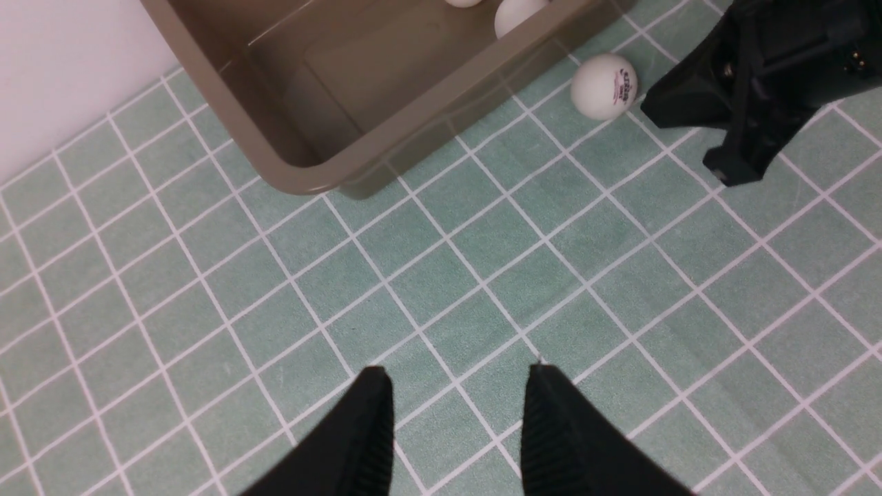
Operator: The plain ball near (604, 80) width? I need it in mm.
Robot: Approximately 41 mm.
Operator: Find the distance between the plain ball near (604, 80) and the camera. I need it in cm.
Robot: Estimated at 38.9 cm.
